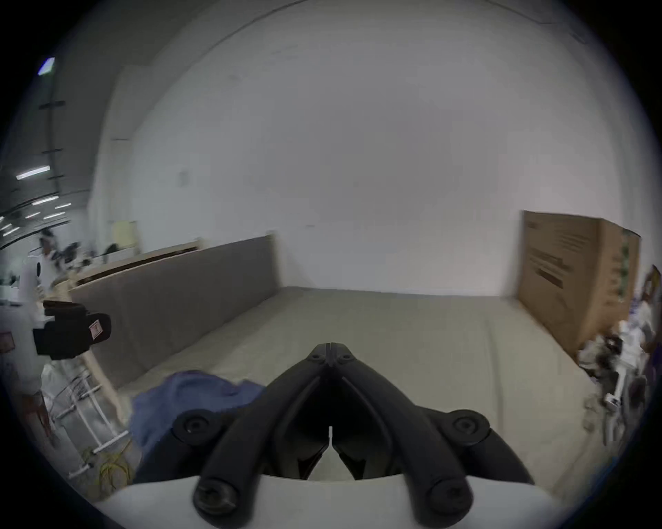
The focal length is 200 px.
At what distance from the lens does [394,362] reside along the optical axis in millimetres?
518

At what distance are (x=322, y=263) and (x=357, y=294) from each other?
1.018 feet

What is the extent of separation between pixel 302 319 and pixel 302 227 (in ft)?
1.993

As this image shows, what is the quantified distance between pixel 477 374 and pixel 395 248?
750mm

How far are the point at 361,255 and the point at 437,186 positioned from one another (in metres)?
0.567

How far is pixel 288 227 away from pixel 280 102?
892 millimetres

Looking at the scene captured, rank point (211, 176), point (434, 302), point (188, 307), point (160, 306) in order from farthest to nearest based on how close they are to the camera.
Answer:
point (211, 176) > point (434, 302) > point (188, 307) > point (160, 306)

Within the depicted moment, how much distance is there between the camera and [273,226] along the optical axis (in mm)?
1276

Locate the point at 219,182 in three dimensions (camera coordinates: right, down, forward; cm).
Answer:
(-92.1, -68.3, 136.7)

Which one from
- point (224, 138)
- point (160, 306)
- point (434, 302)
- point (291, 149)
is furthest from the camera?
point (224, 138)

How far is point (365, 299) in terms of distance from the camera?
0.973m

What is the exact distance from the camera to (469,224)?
32.98 inches

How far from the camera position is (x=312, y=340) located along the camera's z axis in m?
0.662

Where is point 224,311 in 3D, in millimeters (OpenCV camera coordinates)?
(-485, 211, 795)

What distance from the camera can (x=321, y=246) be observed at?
1.185 metres

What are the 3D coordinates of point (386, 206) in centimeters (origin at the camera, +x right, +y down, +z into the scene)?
(29.6, -31.0, 98.0)

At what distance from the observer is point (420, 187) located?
887 mm

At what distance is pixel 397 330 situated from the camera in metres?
0.678

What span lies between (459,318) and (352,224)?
72.6cm

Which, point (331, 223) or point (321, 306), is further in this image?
point (331, 223)

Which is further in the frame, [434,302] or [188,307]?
[434,302]

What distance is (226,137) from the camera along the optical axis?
1229mm

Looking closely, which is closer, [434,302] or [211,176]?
[434,302]
